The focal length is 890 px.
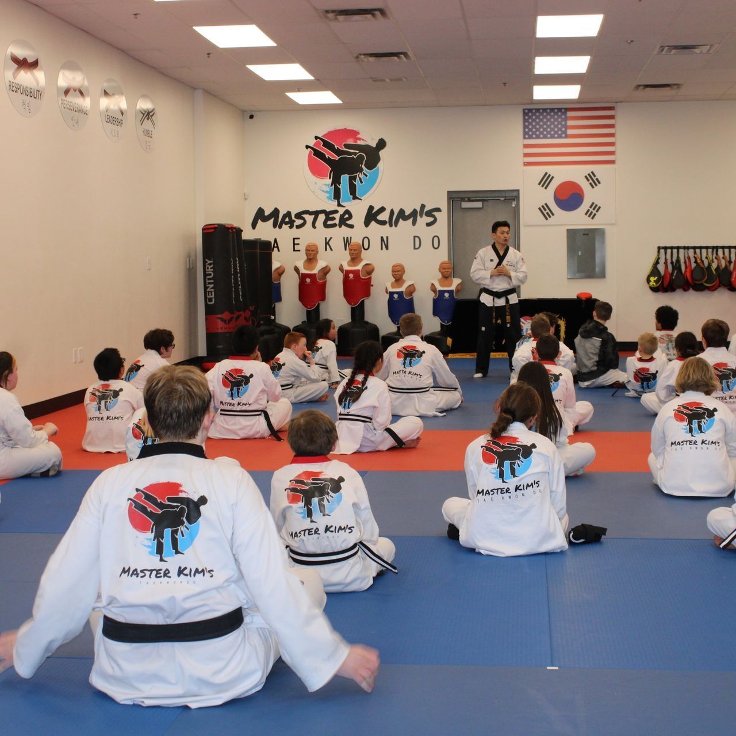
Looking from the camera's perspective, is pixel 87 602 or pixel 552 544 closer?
pixel 87 602

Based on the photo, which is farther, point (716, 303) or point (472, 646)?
point (716, 303)

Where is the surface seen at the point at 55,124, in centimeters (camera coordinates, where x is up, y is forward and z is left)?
(226, 825, 290)

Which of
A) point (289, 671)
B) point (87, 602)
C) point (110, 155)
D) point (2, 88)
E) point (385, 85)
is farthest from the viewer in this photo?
point (385, 85)

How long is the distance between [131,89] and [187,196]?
2020mm

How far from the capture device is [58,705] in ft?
8.61

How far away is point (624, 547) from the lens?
4121 mm

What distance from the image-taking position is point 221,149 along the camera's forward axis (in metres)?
12.5

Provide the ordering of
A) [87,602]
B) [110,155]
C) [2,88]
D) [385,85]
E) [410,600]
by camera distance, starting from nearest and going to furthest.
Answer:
[87,602] → [410,600] → [2,88] → [110,155] → [385,85]

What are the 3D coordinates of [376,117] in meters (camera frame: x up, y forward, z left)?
(3.69, 13.08, -0.12)

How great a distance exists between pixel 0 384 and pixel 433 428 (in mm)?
3404

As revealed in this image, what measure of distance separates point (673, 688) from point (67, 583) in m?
1.81

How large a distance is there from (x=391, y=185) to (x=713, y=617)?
34.8 ft

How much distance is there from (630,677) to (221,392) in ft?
15.5

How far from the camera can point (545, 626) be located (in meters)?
3.25

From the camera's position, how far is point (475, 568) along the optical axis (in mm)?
3912

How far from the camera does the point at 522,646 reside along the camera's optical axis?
307 cm

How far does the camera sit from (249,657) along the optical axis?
2.56 m

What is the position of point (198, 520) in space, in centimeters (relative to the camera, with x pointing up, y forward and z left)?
(-41, 237, 45)

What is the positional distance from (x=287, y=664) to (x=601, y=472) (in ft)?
11.6

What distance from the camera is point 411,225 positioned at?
13.2 m

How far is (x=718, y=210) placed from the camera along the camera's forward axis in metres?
12.8
